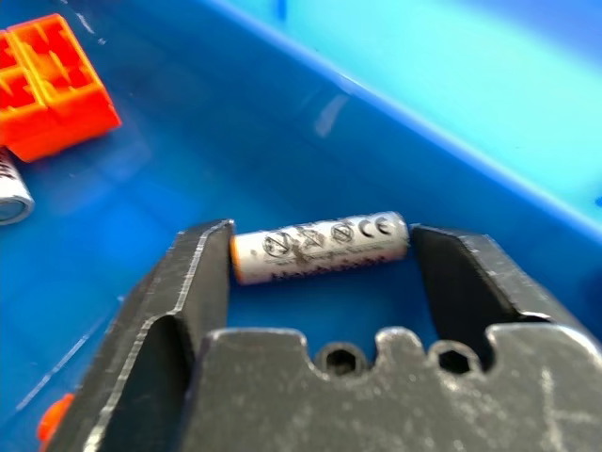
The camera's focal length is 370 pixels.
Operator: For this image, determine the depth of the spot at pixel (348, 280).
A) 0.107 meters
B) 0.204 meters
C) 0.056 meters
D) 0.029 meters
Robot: A)
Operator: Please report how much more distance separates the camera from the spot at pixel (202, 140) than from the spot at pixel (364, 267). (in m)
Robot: 0.023 meters
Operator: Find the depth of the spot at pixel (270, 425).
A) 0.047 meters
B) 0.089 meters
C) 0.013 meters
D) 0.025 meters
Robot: A)
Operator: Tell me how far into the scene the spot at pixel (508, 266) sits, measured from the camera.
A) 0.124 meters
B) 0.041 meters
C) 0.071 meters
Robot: C)
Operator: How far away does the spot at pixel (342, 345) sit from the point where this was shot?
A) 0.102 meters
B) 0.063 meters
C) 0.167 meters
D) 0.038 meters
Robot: B)
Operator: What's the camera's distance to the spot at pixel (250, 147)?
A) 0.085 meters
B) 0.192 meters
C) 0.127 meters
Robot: C)
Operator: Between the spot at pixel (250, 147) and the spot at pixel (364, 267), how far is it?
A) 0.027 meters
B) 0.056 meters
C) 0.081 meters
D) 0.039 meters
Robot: B)
